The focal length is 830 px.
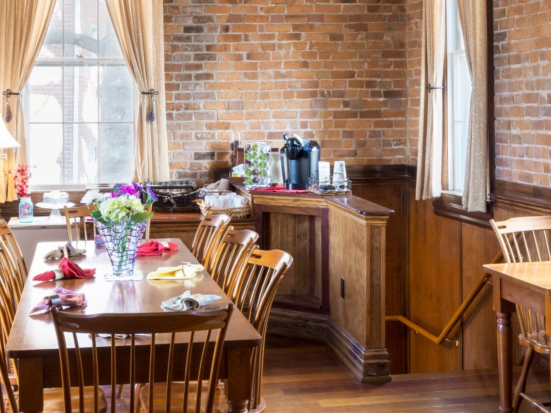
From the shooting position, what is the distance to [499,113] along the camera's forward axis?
5.63m

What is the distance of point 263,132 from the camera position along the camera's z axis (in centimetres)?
680

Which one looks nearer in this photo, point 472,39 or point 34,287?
point 34,287

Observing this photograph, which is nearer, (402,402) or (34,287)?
(34,287)

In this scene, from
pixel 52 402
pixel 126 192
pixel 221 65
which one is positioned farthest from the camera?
pixel 221 65

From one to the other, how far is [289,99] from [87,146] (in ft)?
5.55

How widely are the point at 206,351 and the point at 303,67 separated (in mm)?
4597

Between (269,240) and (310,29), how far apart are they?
193 centimetres

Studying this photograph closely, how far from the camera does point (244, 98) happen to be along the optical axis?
266 inches

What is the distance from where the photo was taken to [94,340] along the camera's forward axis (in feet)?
7.77

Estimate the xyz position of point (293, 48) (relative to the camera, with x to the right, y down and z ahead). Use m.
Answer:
(0.15, -1.28, 6.79)

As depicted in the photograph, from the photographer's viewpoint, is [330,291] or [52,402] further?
[330,291]

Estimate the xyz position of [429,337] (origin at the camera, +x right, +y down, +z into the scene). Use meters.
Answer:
(1.17, 1.00, 6.46)

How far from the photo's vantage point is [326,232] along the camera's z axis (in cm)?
545

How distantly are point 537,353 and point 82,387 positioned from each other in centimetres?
357

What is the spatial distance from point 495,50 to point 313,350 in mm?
2315

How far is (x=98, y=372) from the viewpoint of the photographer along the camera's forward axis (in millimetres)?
2517

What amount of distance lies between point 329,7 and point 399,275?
90.0 inches

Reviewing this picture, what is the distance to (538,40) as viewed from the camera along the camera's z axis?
5.11 metres

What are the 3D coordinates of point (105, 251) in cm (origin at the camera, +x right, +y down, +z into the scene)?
(-92, 25, 444)

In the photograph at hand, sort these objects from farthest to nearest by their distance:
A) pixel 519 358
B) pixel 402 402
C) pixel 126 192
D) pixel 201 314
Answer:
pixel 519 358, pixel 402 402, pixel 126 192, pixel 201 314

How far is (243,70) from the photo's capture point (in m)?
6.75

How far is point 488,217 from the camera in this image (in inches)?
222
